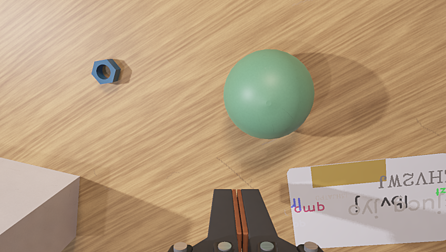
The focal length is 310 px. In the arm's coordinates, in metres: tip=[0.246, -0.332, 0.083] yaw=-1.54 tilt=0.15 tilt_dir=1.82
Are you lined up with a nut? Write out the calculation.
Nut: pixel (99, 73)
Going straight down, the gripper lands at: (240, 176)
Error right in the image ~ -0.081 m
Error up in the image ~ 0.061 m
Image right, in the arm's axes = (cos(yaw), sin(yaw)) = (cos(-1.54), sin(-1.54)) = (0.031, -1.000)
Image up, in the arm's axes = (-sin(yaw), cos(yaw)) = (1.000, 0.031)
Move = error right * image right + error up * image up = -0.081 * (0.031, -1.000) + 0.061 * (1.000, 0.031) = (0.058, 0.083) m
Goal = tip + move = (0.246, -0.332) + (0.058, 0.083) = (0.304, -0.249) m
Distance to move = sqrt(0.058**2 + 0.083**2) = 0.101 m
Lined up (within 0.02 m)? 0.101 >= 0.02, so no
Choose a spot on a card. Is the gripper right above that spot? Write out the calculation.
Card: pixel (369, 202)
Going straight down, the gripper lands at: (240, 176)
Error right in the image ~ 0.075 m
Error up in the image ~ -0.010 m
Image right, in the arm's axes = (cos(yaw), sin(yaw)) = (cos(-1.54), sin(-1.54)) = (0.031, -1.000)
Image up, in the arm's axes = (-sin(yaw), cos(yaw)) = (1.000, 0.031)
Move = error right * image right + error up * image up = 0.075 * (0.031, -1.000) + (-0.010) * (1.000, 0.031) = (-0.008, -0.075) m
Goal = tip + move = (0.246, -0.332) + (-0.008, -0.075) = (0.238, -0.407) m
Distance to move = sqrt((-0.008)**2 + (-0.075)**2) = 0.075 m
Lined up (within 0.02 m)? 0.075 >= 0.02, so no
